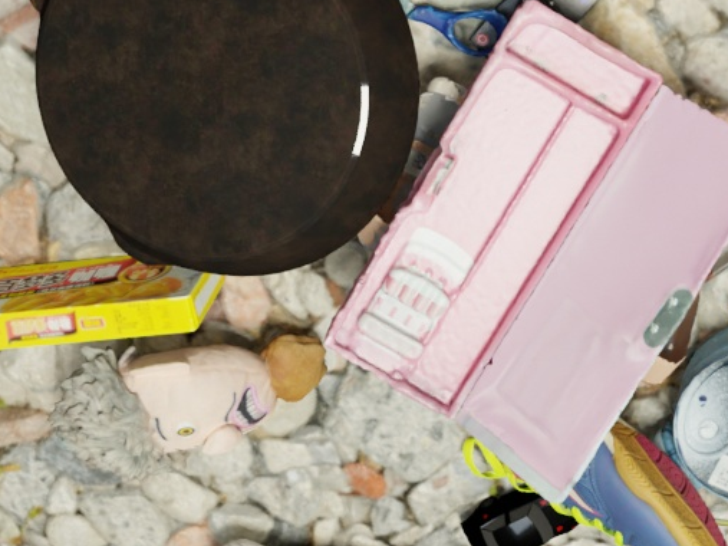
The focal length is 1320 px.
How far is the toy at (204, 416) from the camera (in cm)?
84.8
